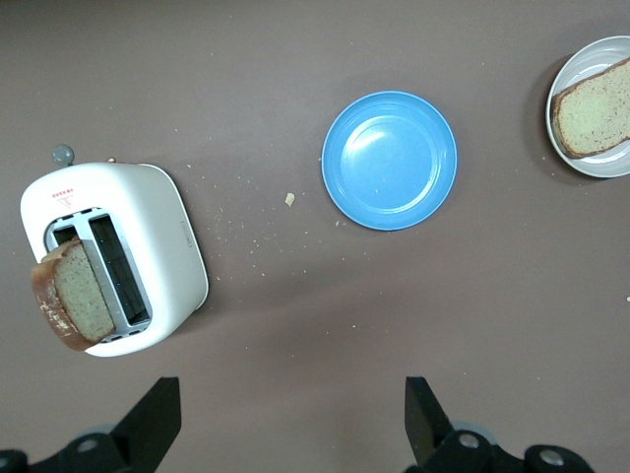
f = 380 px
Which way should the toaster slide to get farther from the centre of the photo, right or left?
left
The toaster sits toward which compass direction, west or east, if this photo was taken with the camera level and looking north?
west
